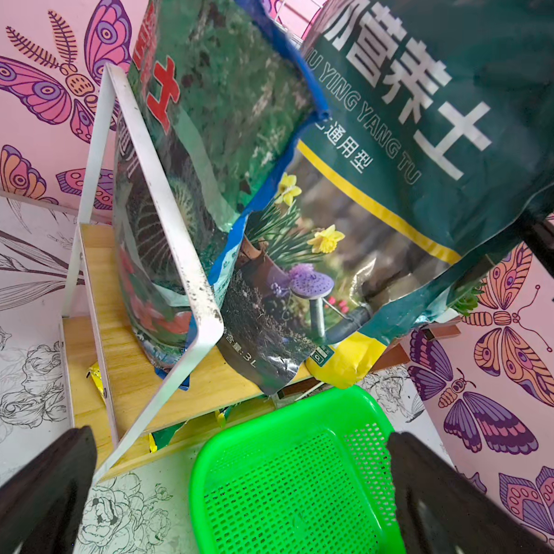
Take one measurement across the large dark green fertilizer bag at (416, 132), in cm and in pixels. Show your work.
True size ≈ 18.0 cm
Opposite edges: (315, 25), (515, 237)
Size in the image = √((515 - 315)² + (237 - 25)²) = 291 px
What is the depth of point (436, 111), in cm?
16.2
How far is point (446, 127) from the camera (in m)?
0.16
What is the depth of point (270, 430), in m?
0.42
